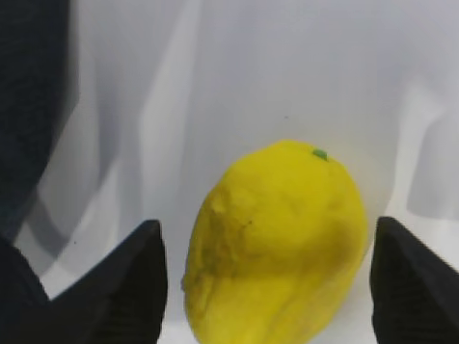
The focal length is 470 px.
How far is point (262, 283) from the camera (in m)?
0.124
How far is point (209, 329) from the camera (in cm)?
13.0
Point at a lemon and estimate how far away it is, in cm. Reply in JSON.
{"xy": [275, 251], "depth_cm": 12.3}
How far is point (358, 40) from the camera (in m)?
0.150
